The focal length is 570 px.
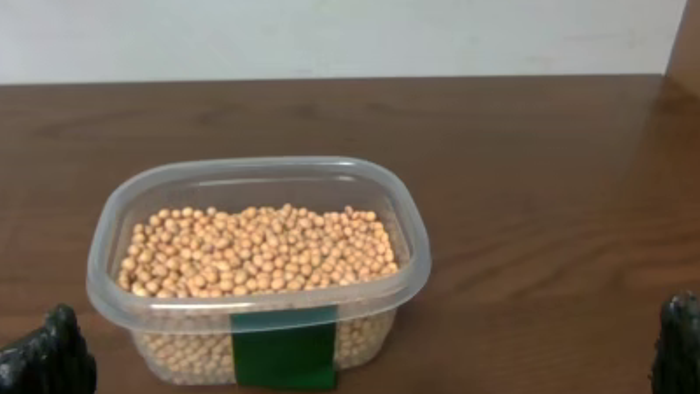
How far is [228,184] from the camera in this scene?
0.318 m

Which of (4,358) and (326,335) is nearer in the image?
(4,358)

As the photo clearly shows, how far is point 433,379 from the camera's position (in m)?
0.296

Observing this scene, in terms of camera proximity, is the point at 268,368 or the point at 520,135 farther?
the point at 520,135

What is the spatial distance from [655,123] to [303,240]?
0.433 metres

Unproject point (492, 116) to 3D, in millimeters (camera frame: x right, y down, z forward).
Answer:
(141, -79, 552)

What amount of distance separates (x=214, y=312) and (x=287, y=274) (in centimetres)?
4.0

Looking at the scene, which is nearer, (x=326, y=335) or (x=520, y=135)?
(x=326, y=335)

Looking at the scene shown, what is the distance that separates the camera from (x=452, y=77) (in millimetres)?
630

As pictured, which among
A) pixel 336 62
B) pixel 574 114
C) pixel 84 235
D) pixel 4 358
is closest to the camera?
pixel 4 358

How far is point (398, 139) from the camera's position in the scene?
507mm

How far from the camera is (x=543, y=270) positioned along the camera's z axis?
0.369 meters

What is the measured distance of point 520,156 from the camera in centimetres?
49.1

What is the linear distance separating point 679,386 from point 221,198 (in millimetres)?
260

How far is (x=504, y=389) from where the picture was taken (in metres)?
0.292

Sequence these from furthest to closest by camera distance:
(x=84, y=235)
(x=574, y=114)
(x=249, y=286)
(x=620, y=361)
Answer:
(x=574, y=114), (x=84, y=235), (x=620, y=361), (x=249, y=286)

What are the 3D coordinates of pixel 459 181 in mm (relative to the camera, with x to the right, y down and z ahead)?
(88, -13, 455)

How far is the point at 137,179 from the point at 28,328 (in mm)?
102

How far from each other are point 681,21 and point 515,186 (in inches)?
14.88

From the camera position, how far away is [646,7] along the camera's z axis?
63.1 cm

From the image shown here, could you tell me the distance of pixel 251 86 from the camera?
58.8 cm

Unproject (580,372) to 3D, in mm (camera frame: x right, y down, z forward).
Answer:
(122, 92, 301)

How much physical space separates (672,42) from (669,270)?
1.350ft
